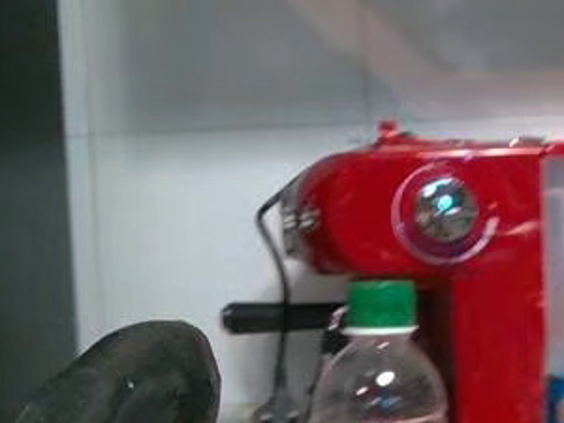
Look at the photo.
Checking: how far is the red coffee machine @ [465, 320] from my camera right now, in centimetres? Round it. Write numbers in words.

Fifty-four centimetres.

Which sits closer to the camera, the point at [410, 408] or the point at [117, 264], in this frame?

The point at [410, 408].

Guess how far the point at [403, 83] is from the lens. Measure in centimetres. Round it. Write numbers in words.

Eighty-one centimetres.

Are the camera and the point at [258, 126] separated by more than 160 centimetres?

No.

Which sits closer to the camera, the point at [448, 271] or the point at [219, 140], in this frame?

The point at [448, 271].

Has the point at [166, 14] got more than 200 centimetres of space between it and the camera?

No.

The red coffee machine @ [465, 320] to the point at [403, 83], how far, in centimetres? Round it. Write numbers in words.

Thirty-four centimetres.

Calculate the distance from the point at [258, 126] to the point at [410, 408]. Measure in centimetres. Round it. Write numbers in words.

Fifty-three centimetres.

